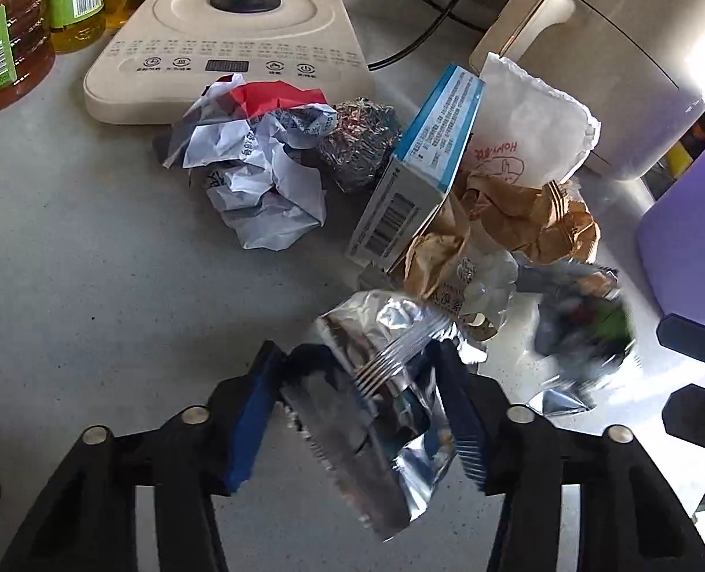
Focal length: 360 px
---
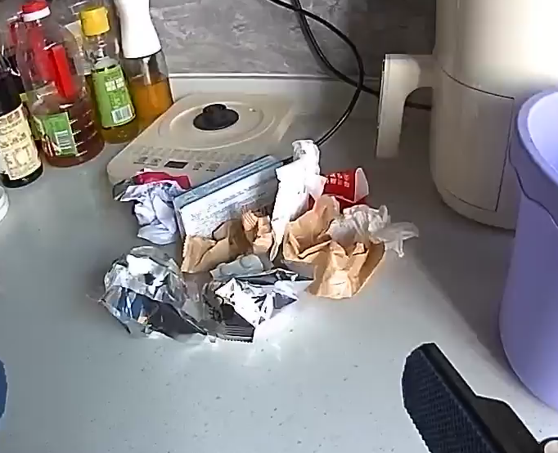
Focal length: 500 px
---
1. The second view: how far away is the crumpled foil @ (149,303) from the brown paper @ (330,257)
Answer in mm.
Around 143 millimeters, point to point.
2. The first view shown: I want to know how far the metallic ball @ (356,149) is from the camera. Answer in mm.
Looks like 143 millimeters.
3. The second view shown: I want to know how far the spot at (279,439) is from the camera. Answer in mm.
Depth: 302 millimeters.
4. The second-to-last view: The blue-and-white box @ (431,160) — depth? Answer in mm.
111 millimeters from the camera.
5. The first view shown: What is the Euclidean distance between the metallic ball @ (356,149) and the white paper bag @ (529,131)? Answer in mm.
Just about 97 millimeters.
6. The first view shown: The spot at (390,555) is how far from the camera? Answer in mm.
Close to 108 millimeters.
